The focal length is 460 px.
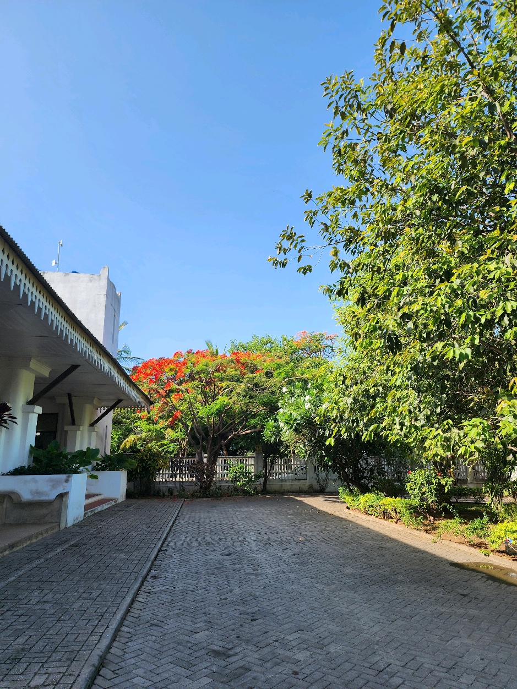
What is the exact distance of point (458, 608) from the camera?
486cm

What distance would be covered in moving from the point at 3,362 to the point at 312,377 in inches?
338

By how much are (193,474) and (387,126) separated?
1446 centimetres

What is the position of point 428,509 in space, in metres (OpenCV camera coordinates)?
(4.07, 3.97, 11.13)

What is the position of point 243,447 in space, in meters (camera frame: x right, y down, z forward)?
(-0.62, 4.31, 19.34)

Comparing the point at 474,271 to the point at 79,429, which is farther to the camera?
the point at 79,429

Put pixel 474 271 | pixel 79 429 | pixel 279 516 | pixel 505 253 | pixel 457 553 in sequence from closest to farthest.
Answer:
pixel 474 271 → pixel 505 253 → pixel 457 553 → pixel 279 516 → pixel 79 429

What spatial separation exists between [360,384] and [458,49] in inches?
186

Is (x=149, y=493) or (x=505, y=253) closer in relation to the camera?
(x=505, y=253)

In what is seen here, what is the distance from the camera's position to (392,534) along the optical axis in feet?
31.3

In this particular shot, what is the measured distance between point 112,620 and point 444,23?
20.7 feet

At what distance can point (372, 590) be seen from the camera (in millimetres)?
5469

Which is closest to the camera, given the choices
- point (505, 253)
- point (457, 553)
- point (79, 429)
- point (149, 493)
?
point (505, 253)

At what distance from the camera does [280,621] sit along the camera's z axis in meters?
4.30

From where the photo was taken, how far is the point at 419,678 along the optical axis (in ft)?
10.6

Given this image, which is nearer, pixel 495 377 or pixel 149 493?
pixel 495 377

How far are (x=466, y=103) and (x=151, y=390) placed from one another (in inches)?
592

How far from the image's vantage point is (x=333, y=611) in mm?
4598

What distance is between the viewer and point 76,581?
210 inches

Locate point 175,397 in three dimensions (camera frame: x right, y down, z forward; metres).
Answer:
(-3.00, 1.90, 16.75)

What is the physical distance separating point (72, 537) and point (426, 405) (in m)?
6.34

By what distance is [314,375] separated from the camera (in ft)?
46.7

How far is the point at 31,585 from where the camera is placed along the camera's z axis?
513cm
